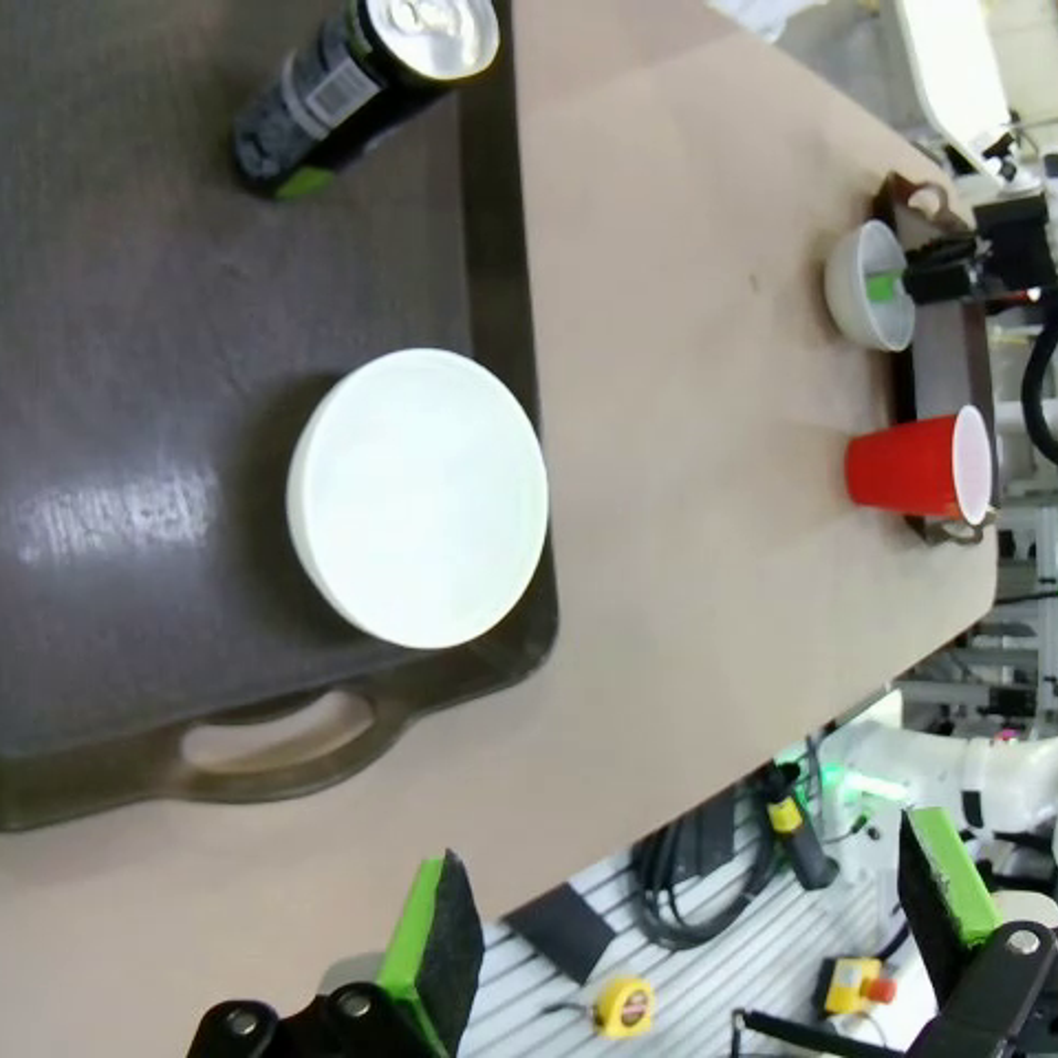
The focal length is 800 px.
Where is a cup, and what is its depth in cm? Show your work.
Pixel: (926, 468)
Endpoints: (919, 422), (919, 516)
Apparent size = 516 - 422 = 94 px
True size ≈ 7.9 cm
Depth = focal length · true size / apparent size = 800 · 7.9 / 94 = 67.2 cm
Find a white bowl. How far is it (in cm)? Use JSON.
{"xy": [417, 479], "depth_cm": 28.8}
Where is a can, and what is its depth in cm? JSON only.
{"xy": [382, 56], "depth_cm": 20.1}
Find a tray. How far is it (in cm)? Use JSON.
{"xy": [153, 320], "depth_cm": 24.9}
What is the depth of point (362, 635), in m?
0.325
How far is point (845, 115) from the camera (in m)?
0.717
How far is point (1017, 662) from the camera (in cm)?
267.6
